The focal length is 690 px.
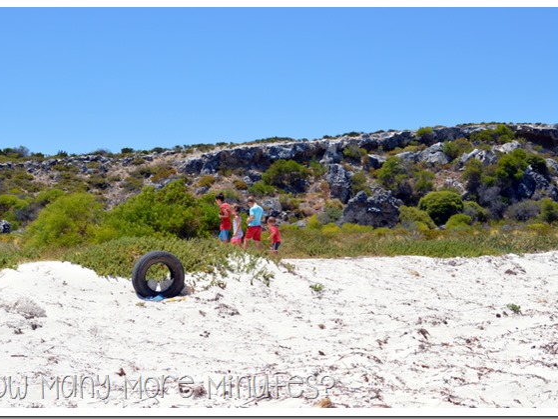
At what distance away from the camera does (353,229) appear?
106 ft

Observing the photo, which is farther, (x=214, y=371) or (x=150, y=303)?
(x=150, y=303)

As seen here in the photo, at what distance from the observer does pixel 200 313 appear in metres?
10.3

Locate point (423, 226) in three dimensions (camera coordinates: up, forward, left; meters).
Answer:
(-0.88, 36.18, -7.53)

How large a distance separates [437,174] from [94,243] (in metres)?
37.5

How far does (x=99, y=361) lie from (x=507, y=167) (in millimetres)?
42160

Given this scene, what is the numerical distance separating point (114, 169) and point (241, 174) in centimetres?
990

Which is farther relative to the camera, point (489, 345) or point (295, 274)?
point (295, 274)

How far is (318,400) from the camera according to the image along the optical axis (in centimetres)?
672

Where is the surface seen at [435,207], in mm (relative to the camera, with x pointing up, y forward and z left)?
(117, 40800, -9197)

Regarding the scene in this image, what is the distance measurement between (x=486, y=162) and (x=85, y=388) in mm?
44672

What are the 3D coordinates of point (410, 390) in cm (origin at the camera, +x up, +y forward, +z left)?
(-185, 711, -135)

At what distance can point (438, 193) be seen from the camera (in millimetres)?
42120

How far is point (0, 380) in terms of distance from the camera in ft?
23.1

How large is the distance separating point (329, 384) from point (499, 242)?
13120 millimetres

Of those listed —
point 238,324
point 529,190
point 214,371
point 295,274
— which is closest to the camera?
point 214,371

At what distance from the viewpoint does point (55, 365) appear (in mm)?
7635

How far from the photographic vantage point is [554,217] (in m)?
40.0

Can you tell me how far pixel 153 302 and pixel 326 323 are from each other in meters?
2.66

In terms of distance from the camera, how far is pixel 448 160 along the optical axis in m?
51.0

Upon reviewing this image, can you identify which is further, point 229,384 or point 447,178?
point 447,178

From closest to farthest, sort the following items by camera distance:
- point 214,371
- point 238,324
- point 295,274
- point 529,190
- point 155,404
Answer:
point 155,404, point 214,371, point 238,324, point 295,274, point 529,190

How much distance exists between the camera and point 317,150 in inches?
2085
